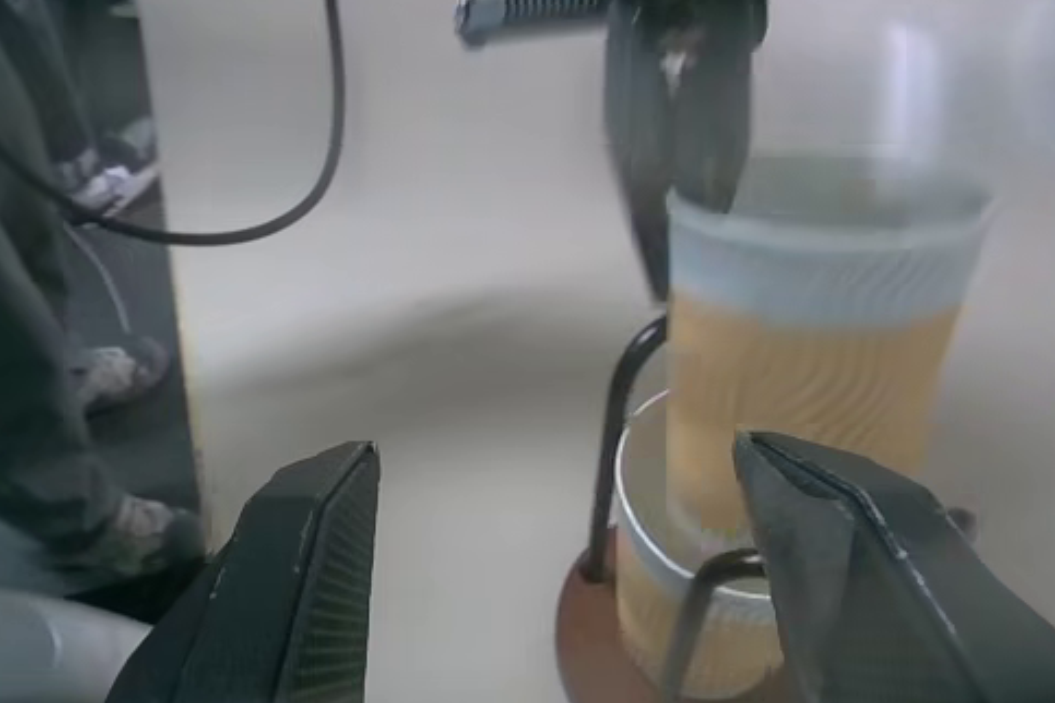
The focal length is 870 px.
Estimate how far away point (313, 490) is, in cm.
8.0
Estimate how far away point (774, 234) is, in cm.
16.5
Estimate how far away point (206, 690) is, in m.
0.063
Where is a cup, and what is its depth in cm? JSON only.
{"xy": [820, 295], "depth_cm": 16.8}
